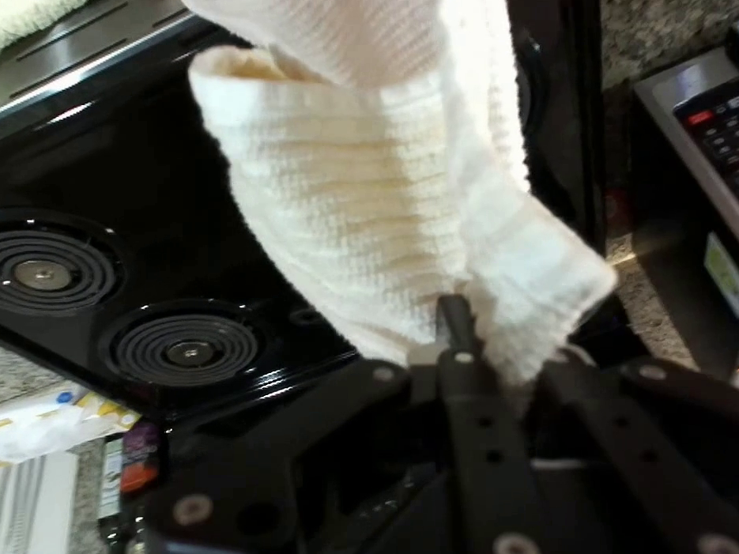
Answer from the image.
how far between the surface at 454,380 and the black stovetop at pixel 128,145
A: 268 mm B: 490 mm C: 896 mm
B: 490 mm

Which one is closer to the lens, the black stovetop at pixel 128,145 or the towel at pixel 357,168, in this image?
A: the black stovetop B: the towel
B: the towel

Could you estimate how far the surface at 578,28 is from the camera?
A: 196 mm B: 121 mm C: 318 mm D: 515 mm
D: 515 mm

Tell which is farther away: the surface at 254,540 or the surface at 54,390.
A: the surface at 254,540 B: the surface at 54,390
B: the surface at 54,390

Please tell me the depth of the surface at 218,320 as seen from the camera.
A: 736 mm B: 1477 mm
A: 736 mm

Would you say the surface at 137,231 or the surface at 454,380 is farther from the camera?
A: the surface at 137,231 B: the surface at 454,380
A: the surface at 137,231

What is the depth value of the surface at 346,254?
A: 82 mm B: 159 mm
B: 159 mm

